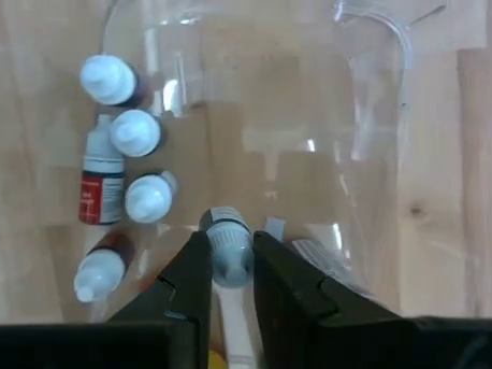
(1) Is the pixel column number of the cap at 135,129 lower than that of the image's centre column?
(A) no
(B) yes
Solution: B
(2) If this photo were printed on thin paper and viewed from the printed side, on which side would the cap at 135,129 be: left or right?
(A) left
(B) right
Solution: A
